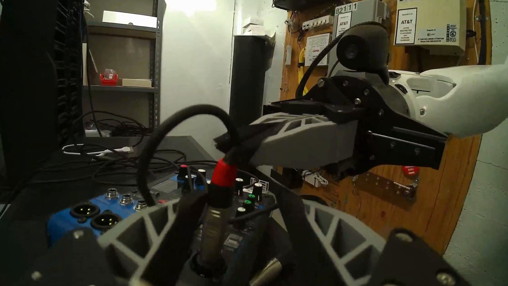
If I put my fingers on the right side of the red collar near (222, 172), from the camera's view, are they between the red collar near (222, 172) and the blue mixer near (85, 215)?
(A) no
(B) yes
(A)
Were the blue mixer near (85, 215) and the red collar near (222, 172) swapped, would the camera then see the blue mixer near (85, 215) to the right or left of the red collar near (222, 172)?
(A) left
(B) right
(B)
